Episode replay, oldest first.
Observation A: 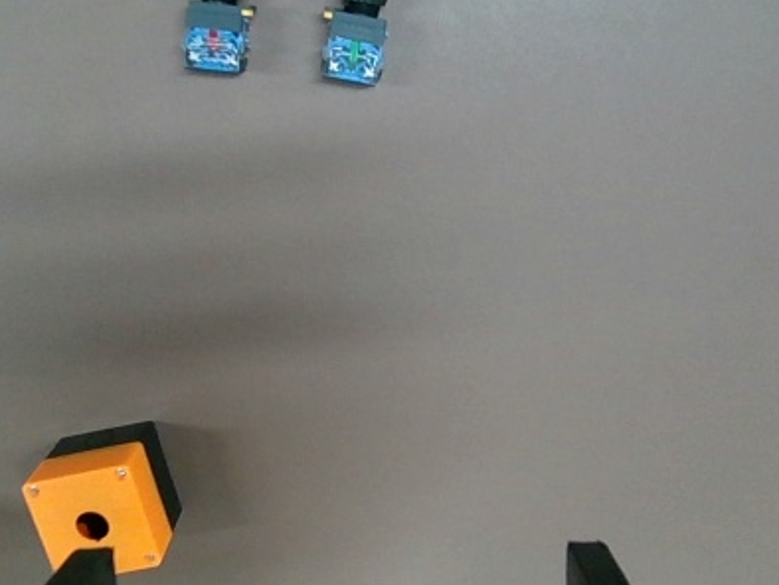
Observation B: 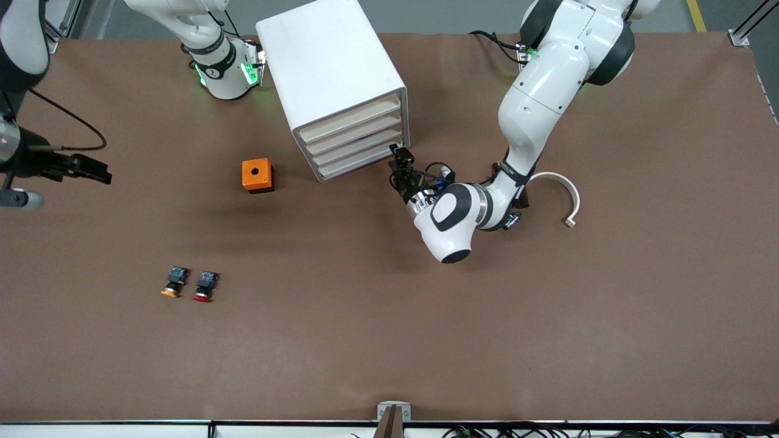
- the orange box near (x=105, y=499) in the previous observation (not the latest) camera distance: 491 mm
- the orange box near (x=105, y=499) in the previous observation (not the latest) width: 94 mm
